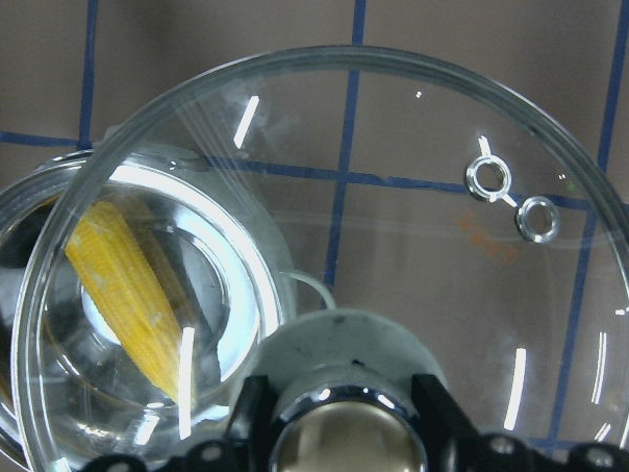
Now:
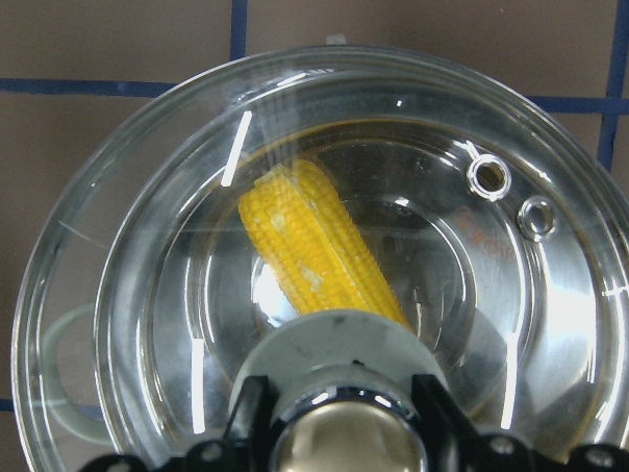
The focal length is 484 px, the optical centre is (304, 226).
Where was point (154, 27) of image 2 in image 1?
[26, 95]
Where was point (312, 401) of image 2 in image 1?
moved
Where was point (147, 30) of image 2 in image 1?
[21, 97]
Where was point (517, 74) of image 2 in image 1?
[277, 148]
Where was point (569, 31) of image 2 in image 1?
[311, 122]
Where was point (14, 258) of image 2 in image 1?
out of view
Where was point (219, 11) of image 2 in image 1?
[72, 88]
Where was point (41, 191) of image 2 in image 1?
out of view
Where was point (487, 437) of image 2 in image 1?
on the gripper
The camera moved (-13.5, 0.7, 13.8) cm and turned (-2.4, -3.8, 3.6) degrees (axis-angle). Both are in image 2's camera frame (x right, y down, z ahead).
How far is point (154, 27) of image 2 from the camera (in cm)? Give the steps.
Match in image 1: (26, 95)
Lens distortion: small
Corrected for the turn = (26, 95) rotated by (2.4, 3.8, -3.6) degrees = (56, 94)
Parallax in x = 56 - 154 = -98 px
Pixels from centre = 56 - 304 = -248 px
Depth = (focal length · move right - pixels from centre · move ahead) / parallax = (484 · (-13.5) - (-248) · 13.8) / (-98) = (-6534 - (-3422.4)) / (-98) = -3111.6 / (-98) = 31.8 cm
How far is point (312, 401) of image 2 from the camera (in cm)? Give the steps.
Match in image 1: it moved, so can't triangulate
Estimated depth ≈ 13.0 cm
